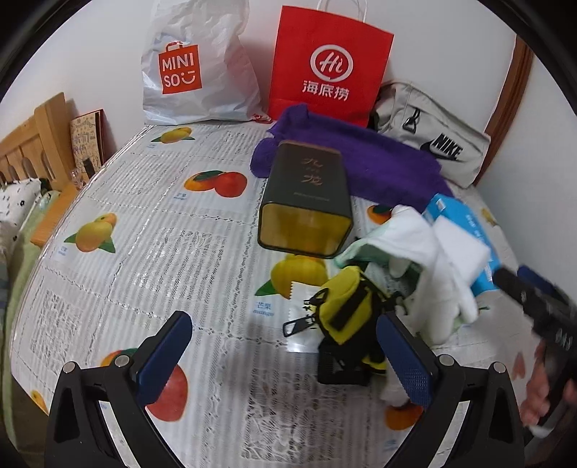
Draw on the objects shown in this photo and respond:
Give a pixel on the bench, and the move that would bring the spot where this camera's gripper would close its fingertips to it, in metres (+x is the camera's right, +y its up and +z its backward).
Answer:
(144, 252), offset (-0.142, 0.033, -0.062)

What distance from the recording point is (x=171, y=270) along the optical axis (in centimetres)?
18.7

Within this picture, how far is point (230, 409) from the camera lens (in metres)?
0.128

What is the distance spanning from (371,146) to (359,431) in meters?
0.478

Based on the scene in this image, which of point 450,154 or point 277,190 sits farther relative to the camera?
point 450,154

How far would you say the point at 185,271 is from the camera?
18.9 cm

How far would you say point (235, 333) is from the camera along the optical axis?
0.540ft

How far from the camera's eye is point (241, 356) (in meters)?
0.155

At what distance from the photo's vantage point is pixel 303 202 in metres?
0.176

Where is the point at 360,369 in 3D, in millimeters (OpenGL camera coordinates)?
(55, -87, -139)

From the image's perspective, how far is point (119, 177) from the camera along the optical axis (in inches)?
9.96

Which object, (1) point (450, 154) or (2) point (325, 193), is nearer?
(2) point (325, 193)

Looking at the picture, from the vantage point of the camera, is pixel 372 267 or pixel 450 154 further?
pixel 450 154

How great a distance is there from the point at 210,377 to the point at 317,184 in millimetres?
184

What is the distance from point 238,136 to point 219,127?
5.5 cm

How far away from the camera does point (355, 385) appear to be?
150 mm

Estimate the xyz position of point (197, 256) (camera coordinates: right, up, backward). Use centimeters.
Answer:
(-8.4, -0.6, -20.2)

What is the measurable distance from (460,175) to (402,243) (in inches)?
18.59
